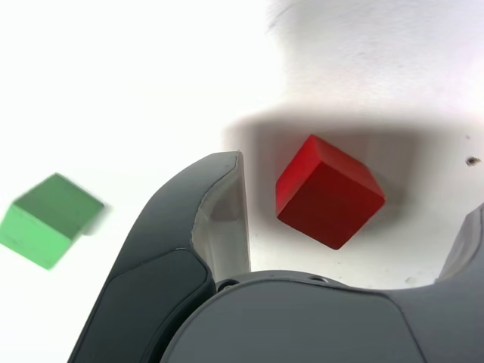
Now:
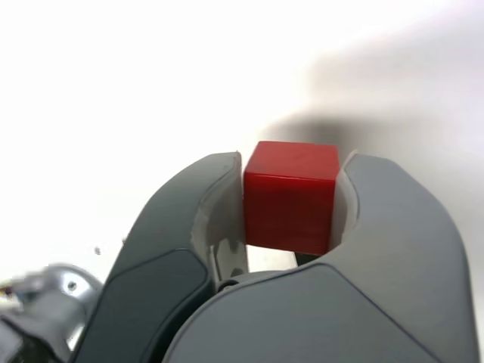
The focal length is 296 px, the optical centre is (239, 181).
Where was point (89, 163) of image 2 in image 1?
out of view
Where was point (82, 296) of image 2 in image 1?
out of view
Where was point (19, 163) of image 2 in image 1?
out of view
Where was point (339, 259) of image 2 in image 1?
on the gripper
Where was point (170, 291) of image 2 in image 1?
on the gripper
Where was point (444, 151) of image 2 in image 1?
out of view
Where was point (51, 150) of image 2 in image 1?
out of view
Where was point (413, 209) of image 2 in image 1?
out of view
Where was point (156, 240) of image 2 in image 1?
on the gripper
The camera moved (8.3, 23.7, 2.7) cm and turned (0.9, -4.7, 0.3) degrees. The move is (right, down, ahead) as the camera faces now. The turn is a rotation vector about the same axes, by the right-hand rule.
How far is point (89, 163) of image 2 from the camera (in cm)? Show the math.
Match in image 1: out of view, so can't triangulate
Estimated depth ≈ 29.7 cm
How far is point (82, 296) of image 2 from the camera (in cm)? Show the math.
Match in image 1: out of view, so can't triangulate
Estimated depth ≈ 37.1 cm
